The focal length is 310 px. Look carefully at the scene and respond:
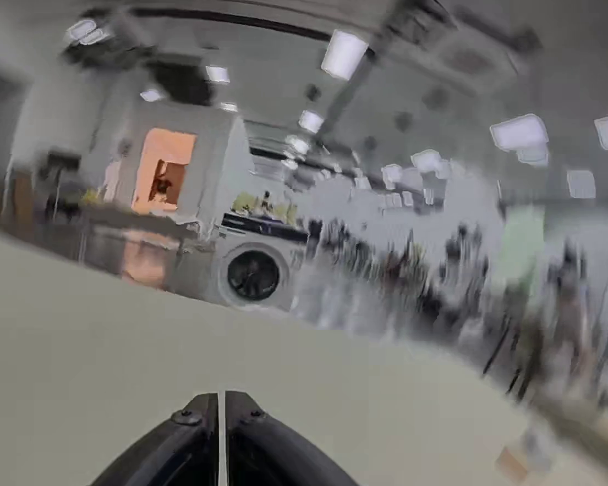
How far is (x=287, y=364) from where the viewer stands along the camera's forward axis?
0.600 metres

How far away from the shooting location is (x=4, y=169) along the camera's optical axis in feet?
11.184

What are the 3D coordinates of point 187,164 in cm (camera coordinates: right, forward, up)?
(-252.6, 646.7, 179.7)

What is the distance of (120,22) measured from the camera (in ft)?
11.015

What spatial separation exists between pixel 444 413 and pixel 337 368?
24.4 centimetres

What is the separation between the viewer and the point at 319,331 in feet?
2.766

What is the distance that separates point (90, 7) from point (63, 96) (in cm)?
197.6

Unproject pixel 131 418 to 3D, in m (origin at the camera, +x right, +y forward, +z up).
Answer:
(-0.211, 0.313, -0.228)

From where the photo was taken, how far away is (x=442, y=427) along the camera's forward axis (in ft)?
1.504

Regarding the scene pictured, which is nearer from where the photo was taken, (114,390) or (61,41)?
(114,390)

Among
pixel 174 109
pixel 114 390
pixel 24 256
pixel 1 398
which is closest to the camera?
pixel 1 398

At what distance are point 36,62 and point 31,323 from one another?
19.465 ft

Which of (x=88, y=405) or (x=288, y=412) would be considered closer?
(x=88, y=405)

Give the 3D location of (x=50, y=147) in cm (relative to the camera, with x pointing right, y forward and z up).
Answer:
(-464.8, 438.0, 194.6)

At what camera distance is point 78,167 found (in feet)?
16.093

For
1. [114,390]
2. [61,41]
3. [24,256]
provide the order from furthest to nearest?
[61,41] → [24,256] → [114,390]

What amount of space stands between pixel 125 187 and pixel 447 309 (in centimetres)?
688.4

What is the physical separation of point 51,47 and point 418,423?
7.377 meters

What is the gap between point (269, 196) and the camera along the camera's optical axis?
24.915ft

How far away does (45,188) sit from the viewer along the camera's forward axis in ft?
14.861

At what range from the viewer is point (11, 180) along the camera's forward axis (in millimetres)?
3539

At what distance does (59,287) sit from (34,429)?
1.805 ft

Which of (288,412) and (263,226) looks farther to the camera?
(263,226)
